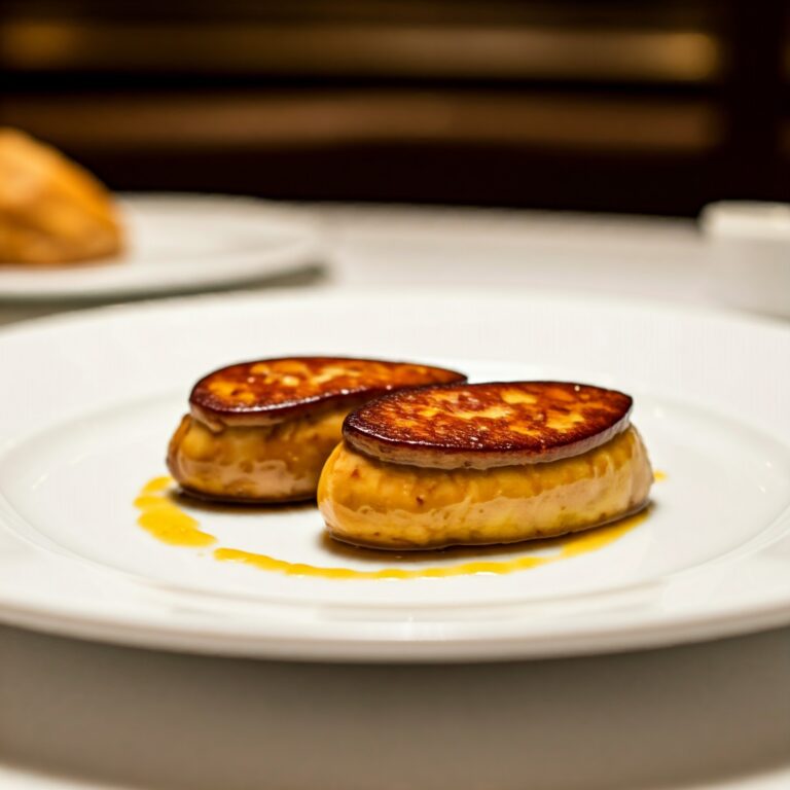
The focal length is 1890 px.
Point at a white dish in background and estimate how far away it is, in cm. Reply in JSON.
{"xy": [749, 254], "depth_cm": 74.9}
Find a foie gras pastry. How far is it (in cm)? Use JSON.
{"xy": [485, 465], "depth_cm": 47.6}
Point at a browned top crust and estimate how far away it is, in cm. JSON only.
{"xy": [487, 423], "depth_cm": 48.8}
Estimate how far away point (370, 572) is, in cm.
47.2
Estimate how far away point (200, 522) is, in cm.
51.1
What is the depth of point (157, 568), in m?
0.473
